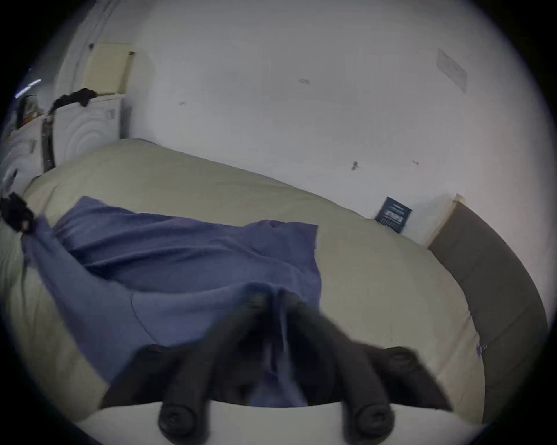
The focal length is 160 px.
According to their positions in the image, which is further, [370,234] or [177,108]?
[177,108]

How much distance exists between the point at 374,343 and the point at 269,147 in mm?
750

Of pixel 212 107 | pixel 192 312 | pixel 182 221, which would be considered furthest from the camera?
pixel 212 107

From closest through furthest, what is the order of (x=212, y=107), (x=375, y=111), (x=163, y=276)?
(x=163, y=276), (x=375, y=111), (x=212, y=107)

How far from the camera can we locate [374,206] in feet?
2.297

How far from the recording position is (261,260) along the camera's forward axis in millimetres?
269

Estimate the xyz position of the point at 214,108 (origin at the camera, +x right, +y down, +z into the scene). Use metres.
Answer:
(-0.309, -0.553, 0.637)

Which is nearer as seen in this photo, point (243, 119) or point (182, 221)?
point (182, 221)

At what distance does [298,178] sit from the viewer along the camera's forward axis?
72.0cm

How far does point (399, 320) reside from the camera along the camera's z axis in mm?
237

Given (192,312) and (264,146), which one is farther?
(264,146)

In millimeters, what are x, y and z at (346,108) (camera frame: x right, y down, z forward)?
(276, -468, 530)

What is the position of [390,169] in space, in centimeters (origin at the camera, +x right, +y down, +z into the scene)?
(49.6, -23.6, 60.2)

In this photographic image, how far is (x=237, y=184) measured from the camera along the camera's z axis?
1.761ft

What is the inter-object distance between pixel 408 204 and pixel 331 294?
2.292 ft

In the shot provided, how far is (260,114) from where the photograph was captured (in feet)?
2.035

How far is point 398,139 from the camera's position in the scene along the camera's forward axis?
1.732ft

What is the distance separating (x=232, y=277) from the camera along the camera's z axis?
229 mm

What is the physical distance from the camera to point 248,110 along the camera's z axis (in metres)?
0.620

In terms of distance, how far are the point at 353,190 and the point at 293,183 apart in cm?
27.8

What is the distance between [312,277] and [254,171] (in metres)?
0.603

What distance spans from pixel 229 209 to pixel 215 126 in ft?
1.815

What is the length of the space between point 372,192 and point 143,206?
840mm
